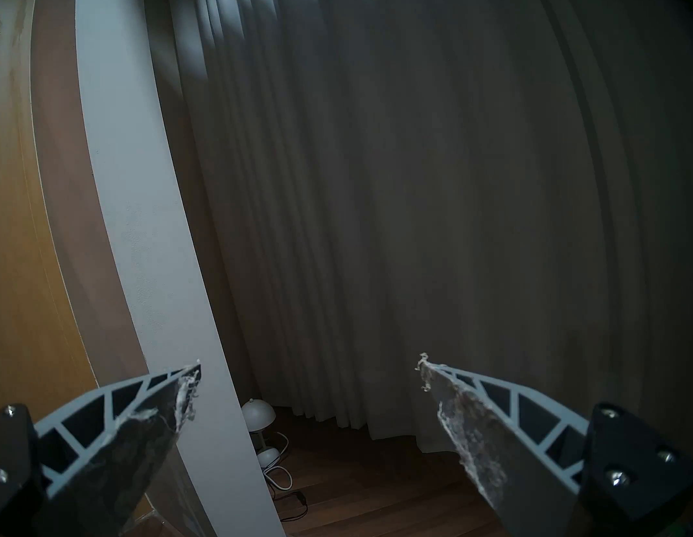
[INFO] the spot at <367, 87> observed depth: 44.0 inches
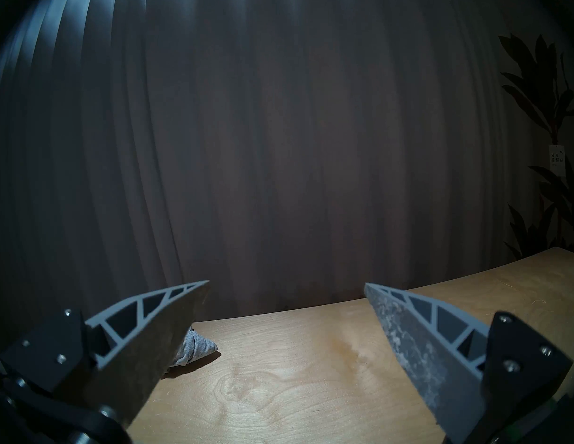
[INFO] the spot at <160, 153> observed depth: 35.4 inches
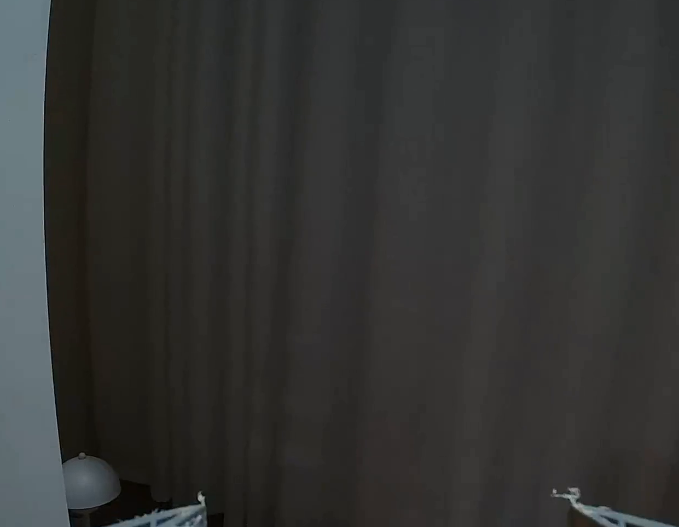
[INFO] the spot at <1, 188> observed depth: 28.2 inches
